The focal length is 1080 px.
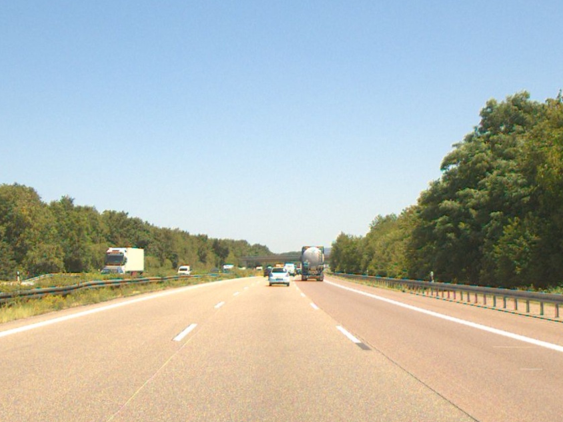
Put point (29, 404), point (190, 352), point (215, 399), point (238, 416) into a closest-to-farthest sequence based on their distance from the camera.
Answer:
point (238, 416) → point (29, 404) → point (215, 399) → point (190, 352)

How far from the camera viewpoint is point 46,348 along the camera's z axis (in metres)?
19.9

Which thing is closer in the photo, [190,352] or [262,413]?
[262,413]

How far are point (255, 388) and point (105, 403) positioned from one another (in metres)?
2.35

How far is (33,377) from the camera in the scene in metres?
14.6

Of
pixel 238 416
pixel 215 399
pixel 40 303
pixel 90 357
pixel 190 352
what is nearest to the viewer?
pixel 238 416

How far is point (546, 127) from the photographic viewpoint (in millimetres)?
73027

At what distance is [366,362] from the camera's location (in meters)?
17.6

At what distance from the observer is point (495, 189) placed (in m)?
73.9

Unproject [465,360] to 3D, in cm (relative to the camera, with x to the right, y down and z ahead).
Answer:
(314, 242, 1827)

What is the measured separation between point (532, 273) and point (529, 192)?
9.04m

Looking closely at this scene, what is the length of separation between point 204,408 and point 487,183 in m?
68.3

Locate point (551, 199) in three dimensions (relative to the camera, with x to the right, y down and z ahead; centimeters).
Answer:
(1682, -66, 6713)

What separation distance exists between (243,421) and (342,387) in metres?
3.56

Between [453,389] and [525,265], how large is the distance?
51.1 m

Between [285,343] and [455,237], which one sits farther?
[455,237]

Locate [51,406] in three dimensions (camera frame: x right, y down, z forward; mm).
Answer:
(-2504, 2024, 11626)

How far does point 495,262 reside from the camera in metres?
68.6

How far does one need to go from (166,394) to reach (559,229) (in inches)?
2141

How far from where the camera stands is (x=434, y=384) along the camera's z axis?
14414 mm

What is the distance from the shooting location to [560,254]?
201 feet

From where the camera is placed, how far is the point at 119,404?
11.9 metres

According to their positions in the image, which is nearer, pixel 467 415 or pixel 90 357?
pixel 467 415
